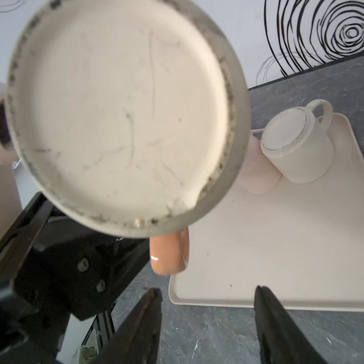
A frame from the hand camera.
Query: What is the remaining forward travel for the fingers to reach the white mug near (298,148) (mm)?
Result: About 196 mm along the axis.
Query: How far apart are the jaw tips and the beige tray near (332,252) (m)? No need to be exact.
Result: Approximately 0.23 m.
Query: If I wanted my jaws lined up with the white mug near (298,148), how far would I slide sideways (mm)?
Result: 123 mm to the right, roughly.
